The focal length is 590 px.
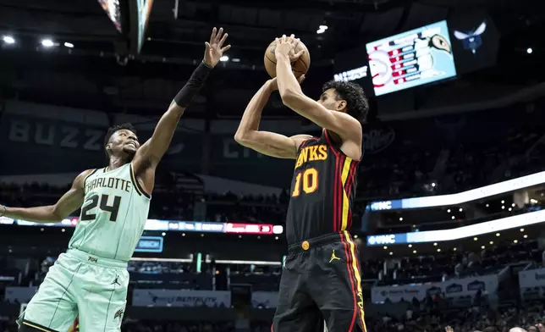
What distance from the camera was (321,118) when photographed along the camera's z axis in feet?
12.1

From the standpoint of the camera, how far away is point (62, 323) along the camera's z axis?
4.32m

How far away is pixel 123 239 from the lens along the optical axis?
15.2ft

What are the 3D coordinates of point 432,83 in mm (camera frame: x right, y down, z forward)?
(7415, -3835, 27422)

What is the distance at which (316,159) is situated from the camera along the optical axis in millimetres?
3900

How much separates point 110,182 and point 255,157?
3168cm

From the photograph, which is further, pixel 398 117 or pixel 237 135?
pixel 398 117

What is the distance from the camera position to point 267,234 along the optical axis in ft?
101

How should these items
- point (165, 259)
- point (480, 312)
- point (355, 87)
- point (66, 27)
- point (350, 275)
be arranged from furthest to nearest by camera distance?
point (165, 259) > point (66, 27) > point (480, 312) > point (355, 87) > point (350, 275)

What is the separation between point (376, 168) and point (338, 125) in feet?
103

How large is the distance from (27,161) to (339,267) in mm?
32787

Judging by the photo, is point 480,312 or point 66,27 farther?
point 66,27

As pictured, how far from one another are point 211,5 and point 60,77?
1099 cm

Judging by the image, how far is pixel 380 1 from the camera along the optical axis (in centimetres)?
2658

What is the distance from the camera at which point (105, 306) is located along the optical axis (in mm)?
4367

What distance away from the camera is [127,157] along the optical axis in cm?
509

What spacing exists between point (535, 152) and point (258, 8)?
1460cm

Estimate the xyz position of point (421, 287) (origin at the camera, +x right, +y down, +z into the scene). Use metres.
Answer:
(6.55, 5.36, 26.03)

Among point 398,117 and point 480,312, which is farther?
point 398,117

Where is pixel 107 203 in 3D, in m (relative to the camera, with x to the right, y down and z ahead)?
(-1.31, 0.30, 4.67)

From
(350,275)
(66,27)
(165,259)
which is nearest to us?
(350,275)

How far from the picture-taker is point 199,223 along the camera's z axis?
3019 centimetres

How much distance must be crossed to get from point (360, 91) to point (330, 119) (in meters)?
0.56
